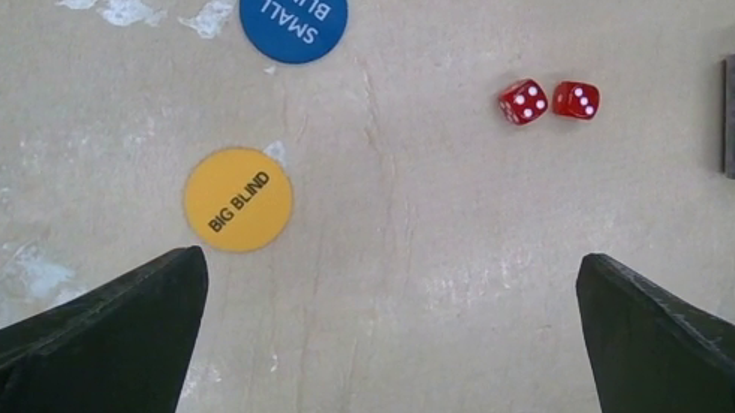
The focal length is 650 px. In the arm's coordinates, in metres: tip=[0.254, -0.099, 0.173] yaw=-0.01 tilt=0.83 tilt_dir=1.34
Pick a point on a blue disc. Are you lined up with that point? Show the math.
Blue disc: pixel (294, 3)
Going straight down, the gripper lands at: (323, 194)
Gap right in the picture ≈ -0.015 m
Gap up in the picture ≈ 0.088 m
Picture right, in the arm's axes = (cos(yaw), sin(yaw)) = (cos(-0.01), sin(-0.01)) = (1.000, -0.010)
Picture up, in the arm's axes = (-sin(yaw), cos(yaw)) = (0.010, 1.000)
Move = gap right * picture right + gap up * picture up = -0.015 * (1.000, -0.010) + 0.088 * (0.010, 1.000) = (-0.014, 0.088) m
New position = tip + move = (0.254, -0.099) + (-0.014, 0.088) = (0.240, -0.011) m
Distance to move = sqrt((-0.014)^2 + 0.088^2) = 0.089 m
Lined up (within 0.02 m)? 0.089 >= 0.02, so no
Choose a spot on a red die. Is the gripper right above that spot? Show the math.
Red die: pixel (523, 101)
Going straight down, the gripper lands at: (323, 194)
Gap right in the picture ≈ 0.094 m
Gap up in the picture ≈ 0.046 m
Picture right, in the arm's axes = (cos(yaw), sin(yaw)) = (cos(-0.01), sin(-0.01)) = (1.000, -0.010)
Picture up, in the arm's axes = (-sin(yaw), cos(yaw)) = (0.010, 1.000)
Move = gap right * picture right + gap up * picture up = 0.094 * (1.000, -0.010) + 0.046 * (0.010, 1.000) = (0.094, 0.045) m
New position = tip + move = (0.254, -0.099) + (0.094, 0.045) = (0.348, -0.054) m
Distance to move = sqrt(0.094^2 + 0.045^2) = 0.104 m
Lined up (within 0.02 m)? 0.104 >= 0.02, so no
